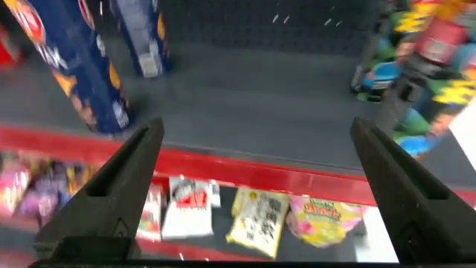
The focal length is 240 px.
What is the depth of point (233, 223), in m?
0.673
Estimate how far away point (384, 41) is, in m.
0.324
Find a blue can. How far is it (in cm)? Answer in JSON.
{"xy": [56, 21], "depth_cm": 22.1}
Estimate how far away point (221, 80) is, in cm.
42.9
